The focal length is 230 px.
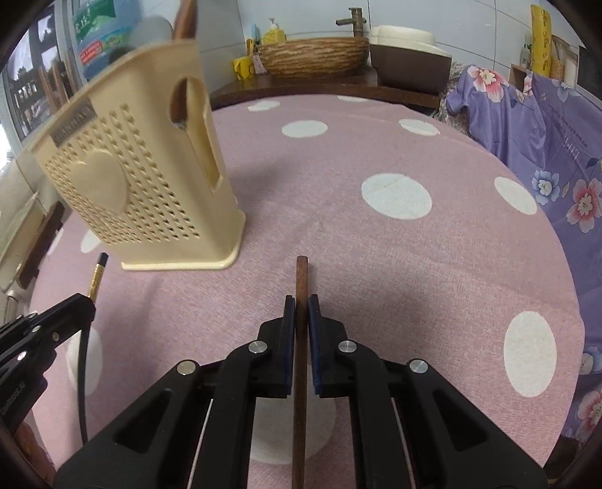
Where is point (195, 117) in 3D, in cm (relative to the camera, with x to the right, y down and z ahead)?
(-6.0, -7.2, 10.9)

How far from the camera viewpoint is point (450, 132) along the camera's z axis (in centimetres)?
29.0

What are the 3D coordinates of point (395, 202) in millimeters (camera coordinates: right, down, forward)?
(86, -37, 195)

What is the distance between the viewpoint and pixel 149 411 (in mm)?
44

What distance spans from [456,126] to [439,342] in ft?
2.095

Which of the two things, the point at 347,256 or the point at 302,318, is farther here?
the point at 347,256

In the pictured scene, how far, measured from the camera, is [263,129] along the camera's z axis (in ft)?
1.097

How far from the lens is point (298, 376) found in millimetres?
105

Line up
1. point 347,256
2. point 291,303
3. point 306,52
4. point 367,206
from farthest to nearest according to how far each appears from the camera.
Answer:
point 306,52 → point 367,206 → point 347,256 → point 291,303

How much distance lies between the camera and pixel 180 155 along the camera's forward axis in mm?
100

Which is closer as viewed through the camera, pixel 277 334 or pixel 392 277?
pixel 277 334

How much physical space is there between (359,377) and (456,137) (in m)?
0.376

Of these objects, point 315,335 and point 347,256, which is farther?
point 347,256

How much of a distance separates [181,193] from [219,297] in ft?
0.253

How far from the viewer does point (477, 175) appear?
214 millimetres

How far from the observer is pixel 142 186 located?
0.107 meters

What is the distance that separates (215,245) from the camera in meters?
0.155

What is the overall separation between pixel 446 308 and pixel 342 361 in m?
0.097

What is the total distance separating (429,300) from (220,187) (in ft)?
0.530

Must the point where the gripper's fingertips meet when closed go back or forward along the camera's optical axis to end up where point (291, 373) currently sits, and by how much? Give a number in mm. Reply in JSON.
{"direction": "back", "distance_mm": 57}

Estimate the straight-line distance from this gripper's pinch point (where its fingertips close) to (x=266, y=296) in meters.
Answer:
0.032

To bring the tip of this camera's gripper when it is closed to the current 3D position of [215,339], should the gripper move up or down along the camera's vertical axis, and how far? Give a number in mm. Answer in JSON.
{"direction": "down", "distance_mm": 26}

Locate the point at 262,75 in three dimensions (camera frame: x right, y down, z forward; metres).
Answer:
(-0.160, -0.702, 0.768)

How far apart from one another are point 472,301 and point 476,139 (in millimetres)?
576

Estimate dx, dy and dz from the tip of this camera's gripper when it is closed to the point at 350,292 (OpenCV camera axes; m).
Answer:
(0.031, -0.004, 0.017)

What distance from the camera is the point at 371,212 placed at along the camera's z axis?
0.190 metres

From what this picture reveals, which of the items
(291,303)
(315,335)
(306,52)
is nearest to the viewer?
(315,335)
